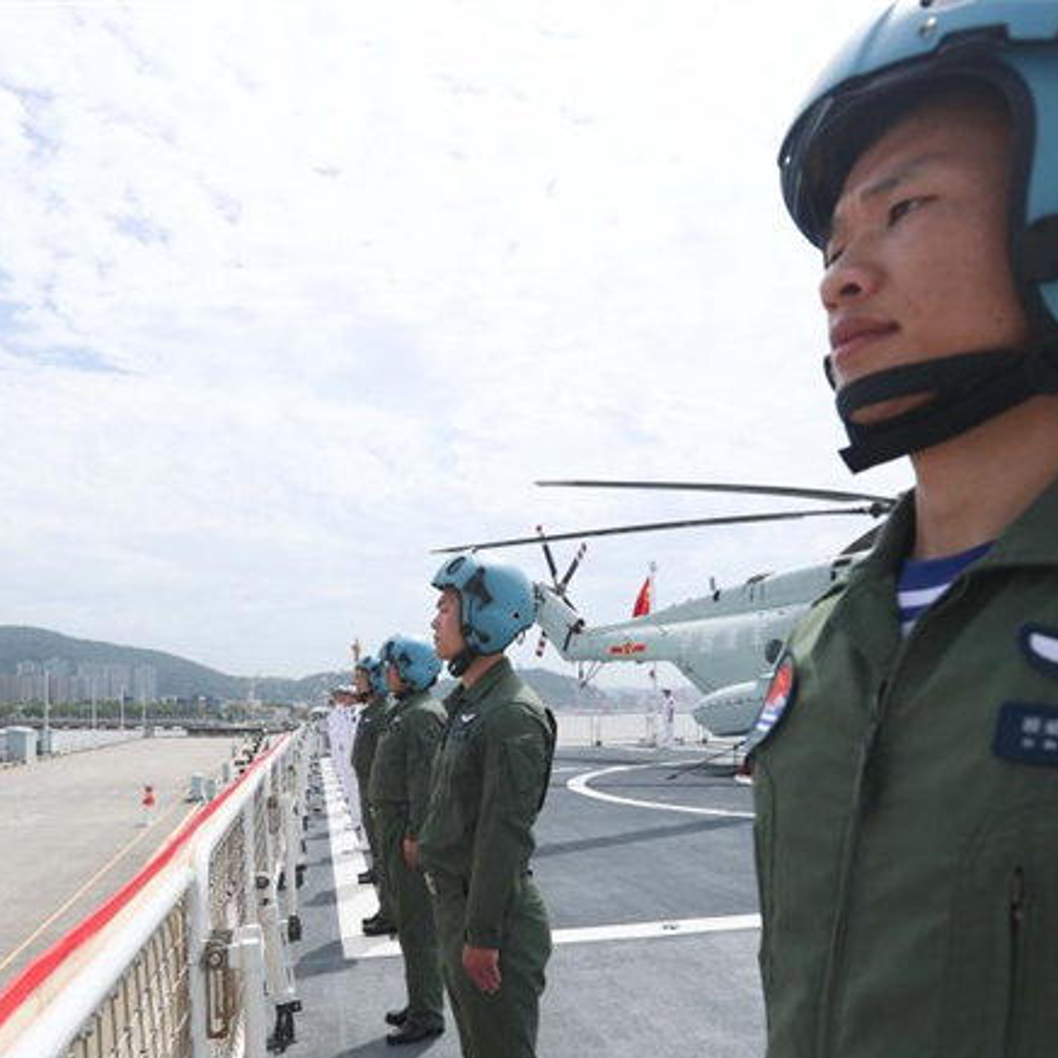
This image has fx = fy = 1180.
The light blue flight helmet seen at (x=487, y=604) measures 1.0 feet across.
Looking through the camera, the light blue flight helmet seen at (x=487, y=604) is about 11.8 feet away.
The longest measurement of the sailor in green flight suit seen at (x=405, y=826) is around 5.6 feet.
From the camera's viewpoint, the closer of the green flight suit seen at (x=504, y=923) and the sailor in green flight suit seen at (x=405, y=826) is the green flight suit.
